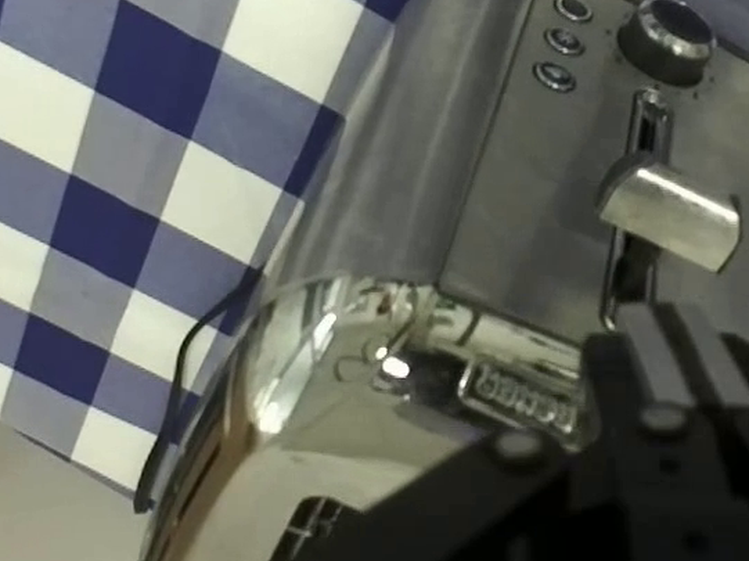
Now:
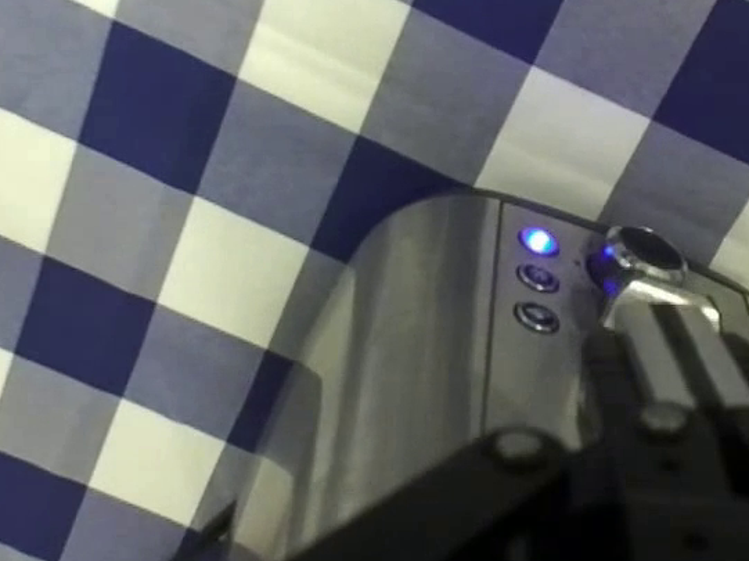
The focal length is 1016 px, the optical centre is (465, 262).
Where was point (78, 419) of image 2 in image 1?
[152, 156]
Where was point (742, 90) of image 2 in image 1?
out of view
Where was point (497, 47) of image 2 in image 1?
out of view
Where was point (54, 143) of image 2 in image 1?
out of view
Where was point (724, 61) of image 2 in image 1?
out of view
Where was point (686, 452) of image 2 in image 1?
on the gripper
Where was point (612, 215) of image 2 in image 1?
out of view
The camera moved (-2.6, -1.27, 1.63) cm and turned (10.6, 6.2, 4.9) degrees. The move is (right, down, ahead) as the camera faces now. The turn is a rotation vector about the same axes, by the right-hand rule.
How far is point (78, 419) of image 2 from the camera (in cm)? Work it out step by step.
In image 1: (152, 156)
Lens distortion: small
Without the rotation = (152, 156) rotated by (-10.6, -6.2, -4.9) degrees = (27, 377)
Parallax in x = 27 - 78 = -51 px
Pixels from centre = 27 - 465 = -438 px
Depth = (focal length * move right - pixels from centre * move ahead) / parallax = (1016 * (-2.6) - (-438) * 1.63) / (-51) = (-2641.6 - (-713.94)) / (-51) = -1927.66 / (-51) = 37.8 cm
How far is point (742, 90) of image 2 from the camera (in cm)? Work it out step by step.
In image 1: out of view, so can't triangulate
Depth by eye: about 30.8 cm
